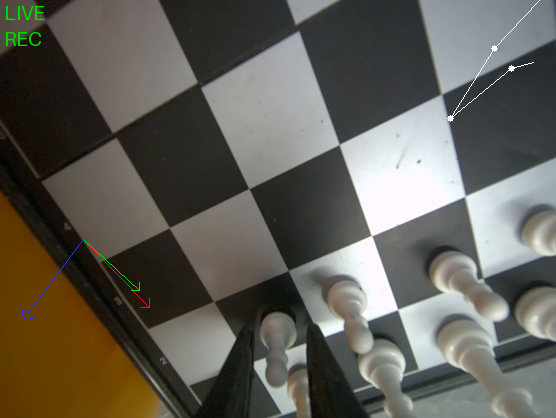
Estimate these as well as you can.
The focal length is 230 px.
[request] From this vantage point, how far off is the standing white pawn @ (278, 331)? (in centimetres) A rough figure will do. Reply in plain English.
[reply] I'd say 10 cm.
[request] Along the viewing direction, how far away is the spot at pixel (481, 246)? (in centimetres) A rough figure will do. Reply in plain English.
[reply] 9 cm or so.
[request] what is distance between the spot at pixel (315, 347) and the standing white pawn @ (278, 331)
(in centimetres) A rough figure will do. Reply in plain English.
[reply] Straight line: 2 cm.
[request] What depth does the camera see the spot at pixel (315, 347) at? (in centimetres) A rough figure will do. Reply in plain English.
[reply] 8 cm or so.
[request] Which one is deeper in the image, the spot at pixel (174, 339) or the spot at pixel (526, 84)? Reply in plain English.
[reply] My answer is the spot at pixel (174, 339).
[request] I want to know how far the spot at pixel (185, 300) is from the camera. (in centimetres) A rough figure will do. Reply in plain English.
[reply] Depth: 10 cm.
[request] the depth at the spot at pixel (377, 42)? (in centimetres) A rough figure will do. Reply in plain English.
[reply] Somewhere near 7 cm.
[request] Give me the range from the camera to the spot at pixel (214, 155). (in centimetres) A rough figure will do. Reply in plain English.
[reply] Looks like 8 cm.
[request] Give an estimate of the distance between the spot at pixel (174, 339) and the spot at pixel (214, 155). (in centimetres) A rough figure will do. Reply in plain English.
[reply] Straight line: 8 cm.
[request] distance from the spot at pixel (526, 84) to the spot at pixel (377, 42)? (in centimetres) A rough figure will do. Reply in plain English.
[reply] Just about 5 cm.
